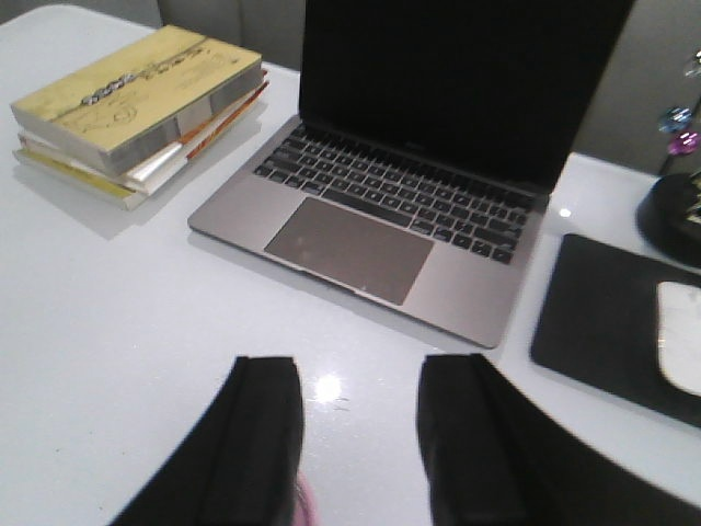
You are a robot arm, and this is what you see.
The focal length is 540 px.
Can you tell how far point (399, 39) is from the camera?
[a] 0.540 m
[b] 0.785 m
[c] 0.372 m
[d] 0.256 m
a
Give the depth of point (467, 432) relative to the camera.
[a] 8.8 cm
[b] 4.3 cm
a
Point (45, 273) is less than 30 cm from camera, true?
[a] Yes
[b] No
b
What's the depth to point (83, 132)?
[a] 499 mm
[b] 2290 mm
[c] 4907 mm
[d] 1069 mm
a
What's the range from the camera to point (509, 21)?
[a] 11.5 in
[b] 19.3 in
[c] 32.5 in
b
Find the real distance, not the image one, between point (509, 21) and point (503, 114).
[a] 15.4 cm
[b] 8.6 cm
b
